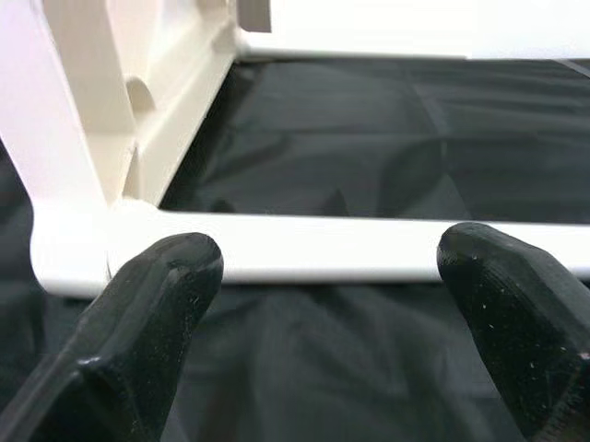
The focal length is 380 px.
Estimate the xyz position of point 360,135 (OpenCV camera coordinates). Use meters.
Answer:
(0.063, -0.082, 0.365)

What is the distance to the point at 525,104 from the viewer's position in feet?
1.457

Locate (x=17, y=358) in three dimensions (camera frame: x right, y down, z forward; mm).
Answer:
(-115, 57, 158)

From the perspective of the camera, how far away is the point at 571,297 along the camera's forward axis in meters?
0.063

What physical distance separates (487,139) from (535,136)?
51 millimetres

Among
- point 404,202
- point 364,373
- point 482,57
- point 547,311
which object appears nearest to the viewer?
point 547,311

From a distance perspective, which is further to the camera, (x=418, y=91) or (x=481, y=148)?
(x=418, y=91)

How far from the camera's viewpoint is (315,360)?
163 mm

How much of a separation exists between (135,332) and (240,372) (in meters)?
0.106

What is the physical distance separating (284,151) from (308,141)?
3.2 centimetres

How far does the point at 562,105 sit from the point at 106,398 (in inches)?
21.23

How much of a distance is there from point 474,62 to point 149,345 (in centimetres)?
69.9

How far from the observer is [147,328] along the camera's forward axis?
6.4cm

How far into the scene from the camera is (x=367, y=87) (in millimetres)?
498

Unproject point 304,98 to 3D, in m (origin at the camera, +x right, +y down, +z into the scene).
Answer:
(0.011, -0.148, 0.456)

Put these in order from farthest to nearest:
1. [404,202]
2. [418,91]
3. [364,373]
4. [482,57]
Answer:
[482,57] > [418,91] > [404,202] > [364,373]

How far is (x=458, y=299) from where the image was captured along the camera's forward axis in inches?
3.63

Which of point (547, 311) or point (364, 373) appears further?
point (364, 373)

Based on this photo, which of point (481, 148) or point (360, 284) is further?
point (481, 148)

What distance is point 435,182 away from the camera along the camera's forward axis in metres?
0.289

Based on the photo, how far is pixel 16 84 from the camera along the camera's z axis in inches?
5.27

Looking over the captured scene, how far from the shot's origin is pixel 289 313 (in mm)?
182

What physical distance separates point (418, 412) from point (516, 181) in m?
0.219
